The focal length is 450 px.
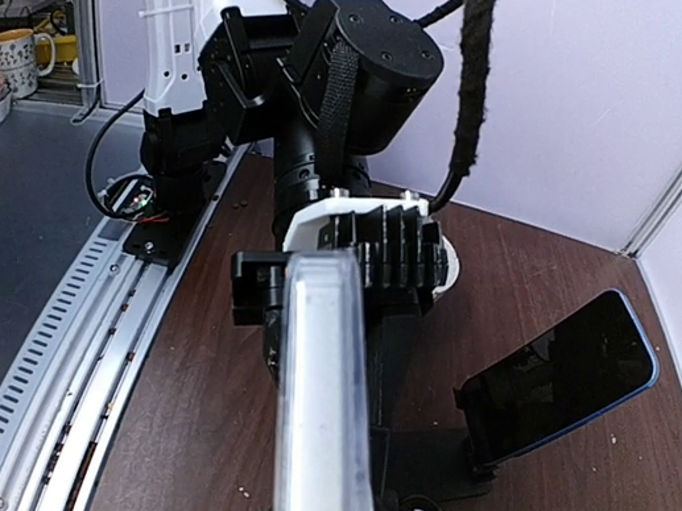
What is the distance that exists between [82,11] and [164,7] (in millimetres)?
343

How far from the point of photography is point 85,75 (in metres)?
0.616

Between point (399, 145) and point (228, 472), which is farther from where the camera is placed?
point (399, 145)

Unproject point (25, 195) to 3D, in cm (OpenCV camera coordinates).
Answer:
(-42.0, -8.5, 49.3)

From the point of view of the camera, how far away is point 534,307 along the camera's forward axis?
55.2cm

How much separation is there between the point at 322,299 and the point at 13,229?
1.835 feet

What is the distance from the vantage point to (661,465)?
1.356 feet

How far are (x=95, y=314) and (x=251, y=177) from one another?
0.293 metres

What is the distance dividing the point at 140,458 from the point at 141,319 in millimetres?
147

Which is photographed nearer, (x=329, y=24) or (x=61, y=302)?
(x=329, y=24)

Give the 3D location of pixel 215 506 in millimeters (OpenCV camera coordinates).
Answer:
(-100, 203, 313)

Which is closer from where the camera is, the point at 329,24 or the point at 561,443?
the point at 329,24

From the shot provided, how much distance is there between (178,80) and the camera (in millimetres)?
390

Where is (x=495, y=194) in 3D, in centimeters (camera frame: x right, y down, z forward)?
(26.2, -10.5, 72.7)

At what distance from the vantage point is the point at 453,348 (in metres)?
0.479

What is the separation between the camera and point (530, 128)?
0.636 m

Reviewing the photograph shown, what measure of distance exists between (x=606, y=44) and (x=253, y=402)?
65.1cm

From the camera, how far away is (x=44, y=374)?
346mm

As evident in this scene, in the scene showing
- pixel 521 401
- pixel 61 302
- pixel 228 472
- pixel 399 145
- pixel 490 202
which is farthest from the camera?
pixel 490 202

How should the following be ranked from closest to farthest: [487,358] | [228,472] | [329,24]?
[329,24], [228,472], [487,358]

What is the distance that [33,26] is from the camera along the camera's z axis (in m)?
0.883

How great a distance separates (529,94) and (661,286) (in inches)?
16.06

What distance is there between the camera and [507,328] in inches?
20.35
